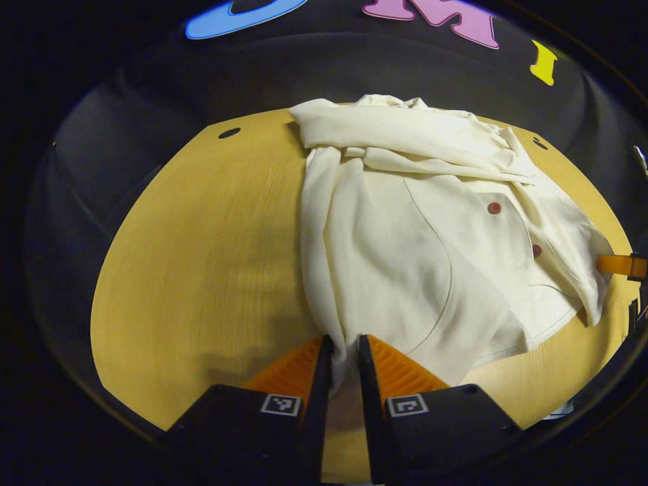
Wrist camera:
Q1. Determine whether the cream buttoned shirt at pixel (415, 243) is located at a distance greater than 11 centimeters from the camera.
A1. Yes.

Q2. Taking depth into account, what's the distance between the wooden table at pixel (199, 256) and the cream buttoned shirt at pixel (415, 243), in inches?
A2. Approx. 8.5 inches.

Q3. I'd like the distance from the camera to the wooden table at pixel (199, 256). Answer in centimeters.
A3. Approx. 20.6 centimeters.

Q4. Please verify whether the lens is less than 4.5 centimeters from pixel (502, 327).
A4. No.

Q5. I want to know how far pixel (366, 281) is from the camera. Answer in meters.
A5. Approx. 0.158 meters.

